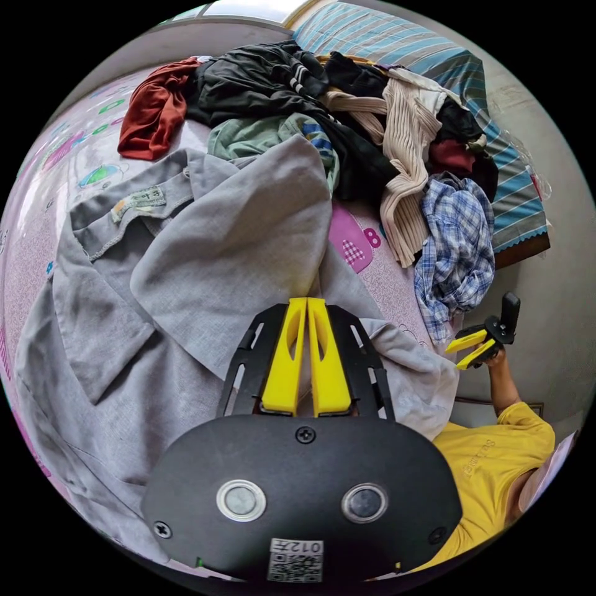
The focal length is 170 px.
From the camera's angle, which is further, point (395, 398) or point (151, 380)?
point (395, 398)

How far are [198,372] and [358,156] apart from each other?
0.43 metres

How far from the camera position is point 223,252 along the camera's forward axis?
0.508 ft

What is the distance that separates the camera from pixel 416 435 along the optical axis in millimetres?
43

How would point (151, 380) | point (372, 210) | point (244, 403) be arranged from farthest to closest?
point (372, 210), point (151, 380), point (244, 403)

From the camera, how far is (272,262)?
0.18 meters

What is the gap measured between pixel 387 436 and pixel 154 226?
265 millimetres

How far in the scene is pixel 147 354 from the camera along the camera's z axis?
12.7 cm

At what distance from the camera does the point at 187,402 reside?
13.4cm

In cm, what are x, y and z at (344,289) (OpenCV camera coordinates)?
(6.3, -1.8, 23.6)

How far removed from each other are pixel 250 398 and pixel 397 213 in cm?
46.5

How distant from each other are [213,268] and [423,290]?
0.46m

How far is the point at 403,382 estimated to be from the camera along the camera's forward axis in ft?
0.87

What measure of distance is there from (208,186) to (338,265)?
0.19 metres

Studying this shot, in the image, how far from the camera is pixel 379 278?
32.4cm

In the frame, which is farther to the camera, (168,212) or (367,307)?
(367,307)

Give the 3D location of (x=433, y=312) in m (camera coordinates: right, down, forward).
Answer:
(0.338, 0.025, 0.364)

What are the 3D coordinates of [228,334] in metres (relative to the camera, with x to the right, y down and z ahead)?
(-0.065, 0.030, 0.153)

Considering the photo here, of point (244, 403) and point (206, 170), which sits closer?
point (244, 403)

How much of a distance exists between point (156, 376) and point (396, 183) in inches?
21.15

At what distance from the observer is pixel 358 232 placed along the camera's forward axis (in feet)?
1.07

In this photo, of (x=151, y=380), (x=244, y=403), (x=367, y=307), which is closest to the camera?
(x=244, y=403)

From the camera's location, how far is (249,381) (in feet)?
0.23
